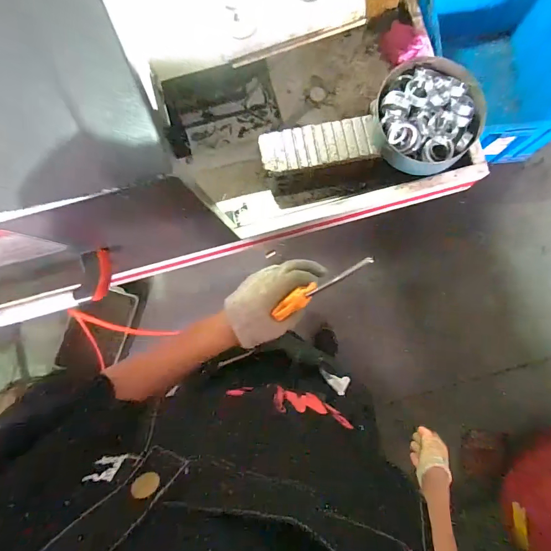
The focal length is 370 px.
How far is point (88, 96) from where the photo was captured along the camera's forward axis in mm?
346

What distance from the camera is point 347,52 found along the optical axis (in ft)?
2.830

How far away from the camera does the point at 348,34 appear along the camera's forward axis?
2.837ft

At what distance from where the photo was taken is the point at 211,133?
91.5 cm

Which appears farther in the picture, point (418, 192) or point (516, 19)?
point (516, 19)

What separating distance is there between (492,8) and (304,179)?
1107 mm

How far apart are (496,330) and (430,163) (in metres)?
1.260

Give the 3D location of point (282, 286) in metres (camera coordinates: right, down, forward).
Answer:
(0.013, 0.014, 0.445)

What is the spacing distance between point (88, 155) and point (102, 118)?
0.122ft

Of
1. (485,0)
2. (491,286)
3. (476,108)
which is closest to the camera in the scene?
(476,108)

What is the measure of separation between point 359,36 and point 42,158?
0.786 meters

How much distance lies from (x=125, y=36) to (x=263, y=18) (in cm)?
23.3

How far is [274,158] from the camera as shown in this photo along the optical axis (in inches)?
29.99

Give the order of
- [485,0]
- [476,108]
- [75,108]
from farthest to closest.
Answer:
[485,0] → [476,108] → [75,108]

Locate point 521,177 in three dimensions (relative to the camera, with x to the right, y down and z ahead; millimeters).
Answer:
(995, -390, 1382)

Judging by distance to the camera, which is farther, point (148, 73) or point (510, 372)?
point (510, 372)

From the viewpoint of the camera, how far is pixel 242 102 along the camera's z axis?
912 mm

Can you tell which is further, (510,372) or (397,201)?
(510,372)

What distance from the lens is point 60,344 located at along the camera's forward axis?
59.69 inches

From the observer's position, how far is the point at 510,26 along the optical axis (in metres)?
1.276

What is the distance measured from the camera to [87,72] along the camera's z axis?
33.8 cm

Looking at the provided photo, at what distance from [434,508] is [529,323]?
124.7 centimetres

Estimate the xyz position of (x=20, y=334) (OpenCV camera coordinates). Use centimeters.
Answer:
(-93.9, 23.0, 152.0)
